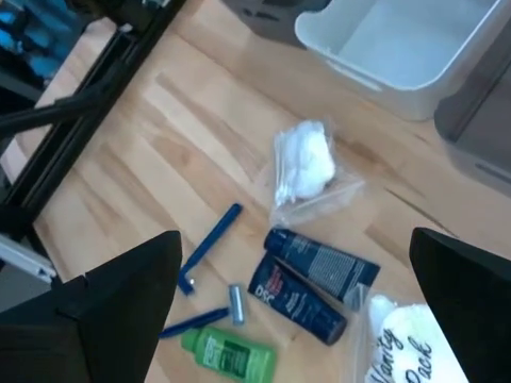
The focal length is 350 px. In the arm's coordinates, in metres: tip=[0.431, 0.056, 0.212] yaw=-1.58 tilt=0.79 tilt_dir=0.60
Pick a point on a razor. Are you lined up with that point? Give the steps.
Razor: pixel (211, 244)
Going straight down, the gripper lands at: (413, 270)
Error right in the picture ~ -0.201 m
Error up in the picture ~ 0.030 m
Picture right, in the arm's axes = (cos(yaw), sin(yaw)) = (cos(-1.58), sin(-1.58)) = (-0.009, -1.000)
Picture up, in the arm's axes = (-sin(yaw), cos(yaw)) = (1.000, -0.009)
Move = error right * picture right + error up * picture up = -0.201 * (-0.009, -1.000) + 0.030 * (1.000, -0.009) = (0.032, 0.201) m
Target = tip + move = (0.431, 0.056) + (0.032, 0.201) = (0.463, 0.257) m
Distance to move = sqrt(0.032**2 + 0.201**2) = 0.204 m
Lined up (within 0.02 m)? 0.204 >= 0.02, so no
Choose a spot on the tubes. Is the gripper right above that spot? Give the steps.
Tubes: pixel (300, 299)
Going straight down, the gripper lands at: (413, 270)
Error right in the picture ~ -0.094 m
Error up in the picture ~ -0.025 m
Picture right, in the arm's axes = (cos(yaw), sin(yaw)) = (cos(-1.58), sin(-1.58)) = (-0.009, -1.000)
Picture up, in the arm's axes = (-sin(yaw), cos(yaw)) = (1.000, -0.009)
Move = error right * picture right + error up * picture up = -0.094 * (-0.009, -1.000) + (-0.025) * (1.000, -0.009) = (-0.024, 0.094) m
Target = tip + move = (0.431, 0.056) + (-0.024, 0.094) = (0.407, 0.150) m
Distance to move = sqrt((-0.024)**2 + 0.094**2) = 0.097 m
Lined up (within 0.02 m)? 0.097 >= 0.02, so no
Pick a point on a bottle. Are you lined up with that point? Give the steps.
Bottle: pixel (228, 351)
Going straight down, the gripper lands at: (413, 270)
Error right in the picture ~ -0.162 m
Error up in the picture ~ -0.072 m
Picture right, in the arm's axes = (cos(yaw), sin(yaw)) = (cos(-1.58), sin(-1.58)) = (-0.009, -1.000)
Picture up, in the arm's axes = (-sin(yaw), cos(yaw)) = (1.000, -0.009)
Move = error right * picture right + error up * picture up = -0.162 * (-0.009, -1.000) + (-0.072) * (1.000, -0.009) = (-0.071, 0.163) m
Target = tip + move = (0.431, 0.056) + (-0.071, 0.163) = (0.360, 0.219) m
Distance to move = sqrt((-0.071)**2 + 0.163**2) = 0.178 m
Lined up (within 0.02 m)? 0.178 >= 0.02, so no
